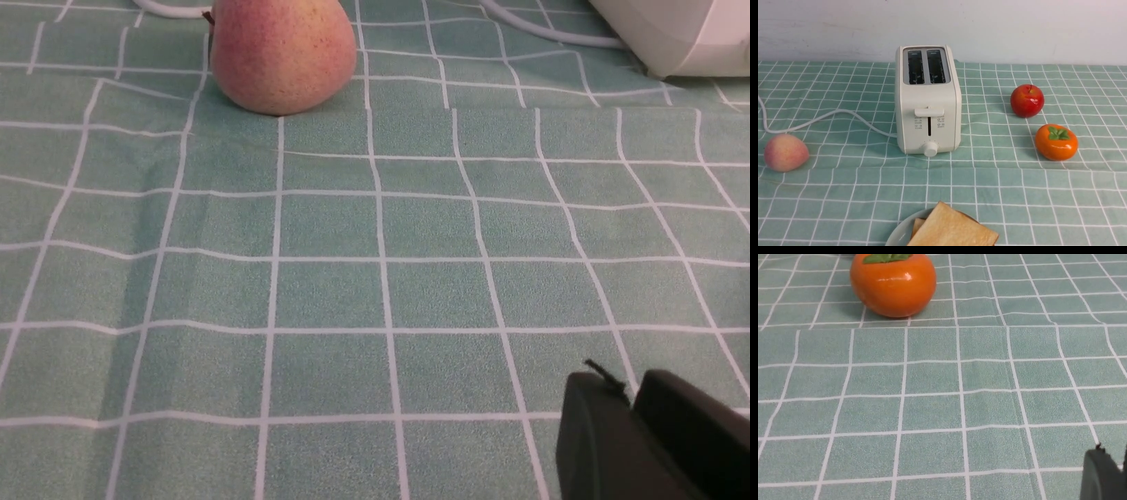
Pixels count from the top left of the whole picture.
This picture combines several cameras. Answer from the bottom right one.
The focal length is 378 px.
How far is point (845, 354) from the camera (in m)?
0.339
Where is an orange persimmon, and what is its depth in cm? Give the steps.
Location: (892, 279)
Endpoints: (851, 265), (933, 295)
Size in the image = √((933 - 851)² + (295 - 265)²) = 87 px
Real size ≈ 8.3 cm
Distance = focal length · real size / size in the image = 378 · 8.3 / 87 = 36.1 cm
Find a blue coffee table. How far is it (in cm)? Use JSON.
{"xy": [983, 395], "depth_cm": 30.7}
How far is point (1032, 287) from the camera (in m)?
0.440
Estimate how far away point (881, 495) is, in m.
0.241
